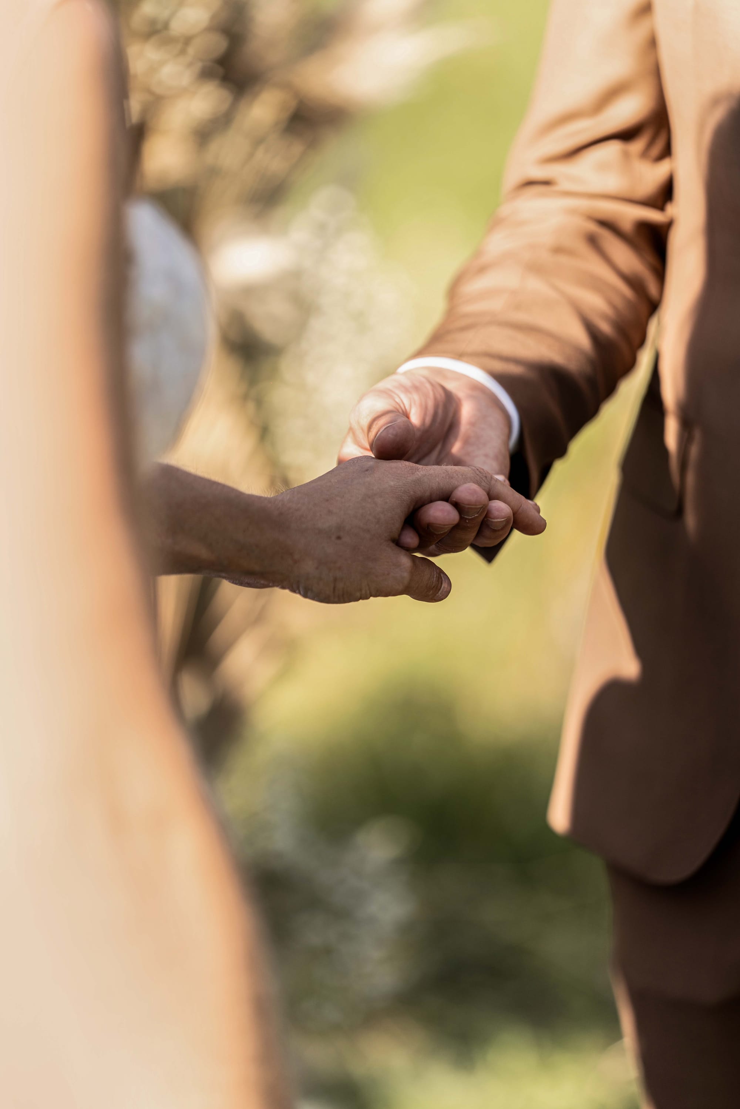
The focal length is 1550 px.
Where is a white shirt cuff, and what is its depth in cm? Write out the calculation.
Location: (475, 377)
Opposite edges: (410, 358), (520, 420)
Span in the image = sqrt((520 - 410)^2 + (420 - 358)^2) = 126 px
Real span: about 8.2 cm
Depth = focal length * real span / span in the image = 1550 * 8.2 / 126 = 100.9 cm
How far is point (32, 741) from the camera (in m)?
0.533
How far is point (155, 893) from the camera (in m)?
0.539
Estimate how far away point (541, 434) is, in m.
1.021
